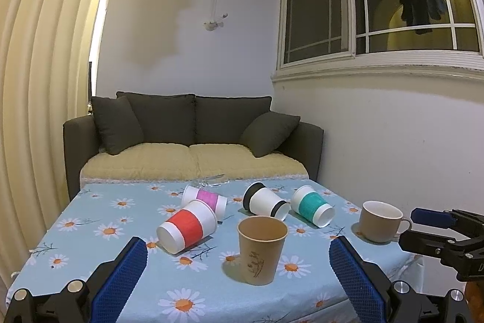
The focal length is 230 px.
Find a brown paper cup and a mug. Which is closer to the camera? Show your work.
Brown paper cup: pixel (260, 232), depth: about 33.4 cm
Mug: pixel (381, 219), depth: about 40.1 cm
Compare the depths: 33.4 < 40.1
Closer: brown paper cup
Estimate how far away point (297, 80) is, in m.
1.427
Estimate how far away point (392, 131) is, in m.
0.767
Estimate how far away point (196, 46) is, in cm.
149.7
